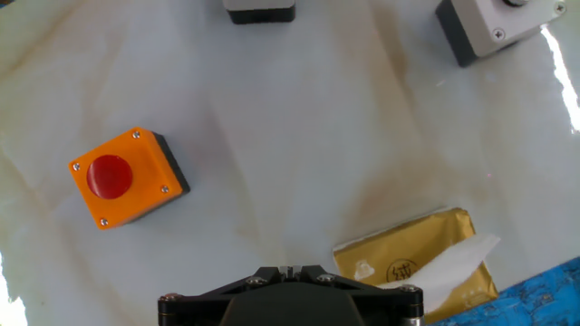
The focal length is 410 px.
1. So how far away from us is the orange box in this picture? Use cm. Roughly is fine.
37 centimeters
2. Would the orange box go between two walls 23 centimeters apart? (Y/N)
Y
